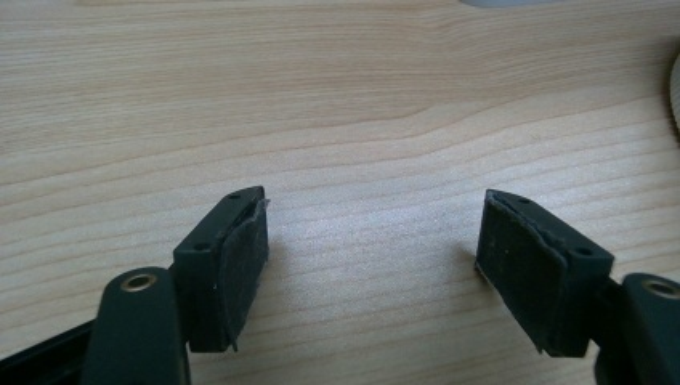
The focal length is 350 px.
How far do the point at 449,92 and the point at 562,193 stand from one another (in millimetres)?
57

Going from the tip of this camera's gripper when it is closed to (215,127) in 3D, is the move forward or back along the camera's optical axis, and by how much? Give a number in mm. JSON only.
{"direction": "forward", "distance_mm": 18}

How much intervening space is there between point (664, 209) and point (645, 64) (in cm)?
7.4

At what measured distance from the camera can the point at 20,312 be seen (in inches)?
3.88

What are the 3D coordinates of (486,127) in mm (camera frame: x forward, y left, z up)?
(132, -56, 25)

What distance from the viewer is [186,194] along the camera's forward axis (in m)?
0.118

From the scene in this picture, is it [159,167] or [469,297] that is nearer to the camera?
[469,297]

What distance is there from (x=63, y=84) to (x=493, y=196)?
169 mm

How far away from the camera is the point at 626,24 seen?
0.536 feet

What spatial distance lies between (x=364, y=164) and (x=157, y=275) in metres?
0.078

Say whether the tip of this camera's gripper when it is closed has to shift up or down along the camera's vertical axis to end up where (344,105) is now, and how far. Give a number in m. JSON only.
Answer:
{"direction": "up", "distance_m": 0.042}

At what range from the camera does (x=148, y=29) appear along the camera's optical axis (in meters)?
0.160

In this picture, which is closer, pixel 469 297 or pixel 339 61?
pixel 469 297

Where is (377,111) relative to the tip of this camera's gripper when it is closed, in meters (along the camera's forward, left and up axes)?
(0.023, -0.005, 0.039)

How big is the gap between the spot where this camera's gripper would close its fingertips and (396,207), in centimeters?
1.0

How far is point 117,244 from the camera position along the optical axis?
0.109 metres

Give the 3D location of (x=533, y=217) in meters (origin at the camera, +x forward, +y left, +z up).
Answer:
(0.075, -0.042, -0.005)

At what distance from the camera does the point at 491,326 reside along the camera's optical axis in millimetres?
97

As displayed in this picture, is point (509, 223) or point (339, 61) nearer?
point (509, 223)

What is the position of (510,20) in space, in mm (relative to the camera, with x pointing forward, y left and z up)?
(165, -81, 83)

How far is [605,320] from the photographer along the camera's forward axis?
0.061 metres

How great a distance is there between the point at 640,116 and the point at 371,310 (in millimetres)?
131

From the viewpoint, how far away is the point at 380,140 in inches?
5.08

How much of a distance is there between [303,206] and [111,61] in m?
0.112

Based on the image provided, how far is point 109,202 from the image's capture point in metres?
0.116

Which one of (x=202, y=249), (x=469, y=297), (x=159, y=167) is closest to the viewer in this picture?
(x=202, y=249)

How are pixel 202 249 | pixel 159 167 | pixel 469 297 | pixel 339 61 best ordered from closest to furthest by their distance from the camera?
pixel 202 249 → pixel 469 297 → pixel 159 167 → pixel 339 61
